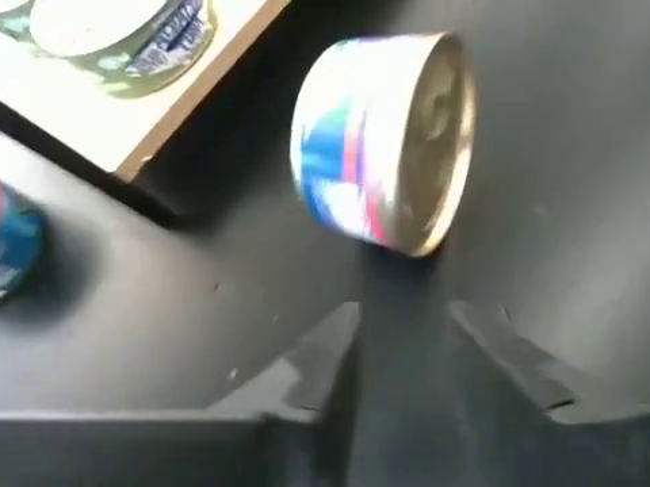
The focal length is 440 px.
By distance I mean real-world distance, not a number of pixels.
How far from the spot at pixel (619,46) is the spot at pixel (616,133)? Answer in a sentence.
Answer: The estimated distance from the spot at pixel (619,46) to the spot at pixel (616,133) is 5.4 centimetres.
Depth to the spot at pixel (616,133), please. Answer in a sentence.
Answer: Relative to the camera, the spot at pixel (616,133) sits at a depth of 19.5 centimetres.
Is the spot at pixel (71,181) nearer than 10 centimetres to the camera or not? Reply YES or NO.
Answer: NO.
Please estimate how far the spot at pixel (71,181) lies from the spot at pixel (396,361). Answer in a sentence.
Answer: Taking depth into account, the spot at pixel (71,181) and the spot at pixel (396,361) are 24.9 centimetres apart.
